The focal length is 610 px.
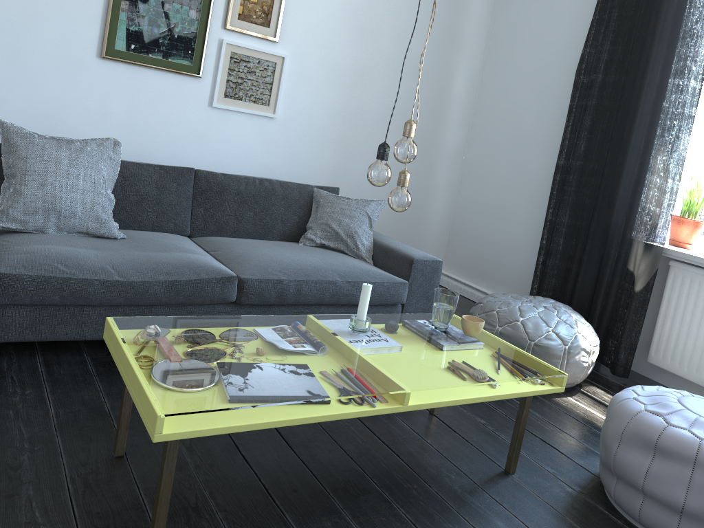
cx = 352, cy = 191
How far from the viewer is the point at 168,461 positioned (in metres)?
1.43

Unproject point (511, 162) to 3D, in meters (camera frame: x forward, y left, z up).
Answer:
(4.38, -1.16, 0.21)

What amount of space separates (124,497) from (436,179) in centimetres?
343

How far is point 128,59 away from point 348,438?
234 centimetres

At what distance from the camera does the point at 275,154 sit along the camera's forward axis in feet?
12.9

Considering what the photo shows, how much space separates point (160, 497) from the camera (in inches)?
56.5

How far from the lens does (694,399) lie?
2.10 m

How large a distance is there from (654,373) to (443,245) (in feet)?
5.95

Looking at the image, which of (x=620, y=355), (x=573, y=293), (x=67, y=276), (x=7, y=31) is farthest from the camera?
(x=573, y=293)

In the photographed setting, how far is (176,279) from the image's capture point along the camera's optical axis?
251cm

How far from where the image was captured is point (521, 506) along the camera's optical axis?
76.7 inches

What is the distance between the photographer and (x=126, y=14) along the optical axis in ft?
10.8

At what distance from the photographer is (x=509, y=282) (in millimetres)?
4285

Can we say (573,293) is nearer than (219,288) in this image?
No

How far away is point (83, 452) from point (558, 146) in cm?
331

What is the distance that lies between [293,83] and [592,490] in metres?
2.78

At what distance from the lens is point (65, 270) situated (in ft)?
7.56

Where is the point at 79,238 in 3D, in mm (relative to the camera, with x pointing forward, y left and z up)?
(2679, 1206, -208)

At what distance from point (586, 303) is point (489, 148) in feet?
4.70

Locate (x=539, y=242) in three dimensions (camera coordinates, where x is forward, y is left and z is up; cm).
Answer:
(410, -127, -34)

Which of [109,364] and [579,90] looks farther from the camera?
[579,90]

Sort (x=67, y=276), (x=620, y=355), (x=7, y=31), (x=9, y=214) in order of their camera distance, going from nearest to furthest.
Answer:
(x=67, y=276)
(x=9, y=214)
(x=7, y=31)
(x=620, y=355)

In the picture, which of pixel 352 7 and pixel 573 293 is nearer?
pixel 573 293
